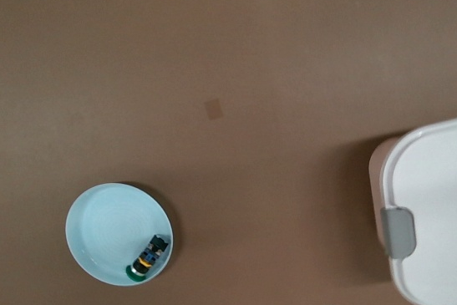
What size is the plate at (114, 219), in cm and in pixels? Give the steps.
Real size ~ 18.6 cm
Edges: (66, 234), (172, 234)
Size in pixels = 172 - 66 = 106 px
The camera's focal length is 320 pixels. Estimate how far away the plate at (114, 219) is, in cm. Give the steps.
Distance from the camera = focal length * real size / size in pixels = 320 * 18.6 / 106 = 56.2 cm
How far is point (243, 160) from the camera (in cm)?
53.3
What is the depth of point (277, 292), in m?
0.58
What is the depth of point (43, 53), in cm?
50.8
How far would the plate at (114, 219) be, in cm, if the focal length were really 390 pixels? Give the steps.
Distance from the camera = focal length * real size / size in pixels = 390 * 18.6 / 106 = 68.4 cm
